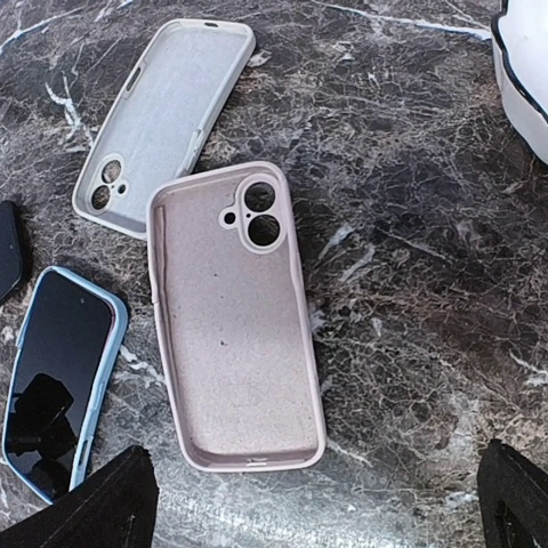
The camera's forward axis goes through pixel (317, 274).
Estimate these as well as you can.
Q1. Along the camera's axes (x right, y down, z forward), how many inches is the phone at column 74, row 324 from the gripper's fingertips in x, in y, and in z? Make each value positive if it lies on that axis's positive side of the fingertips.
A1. [-5.6, -0.9, 4.1]

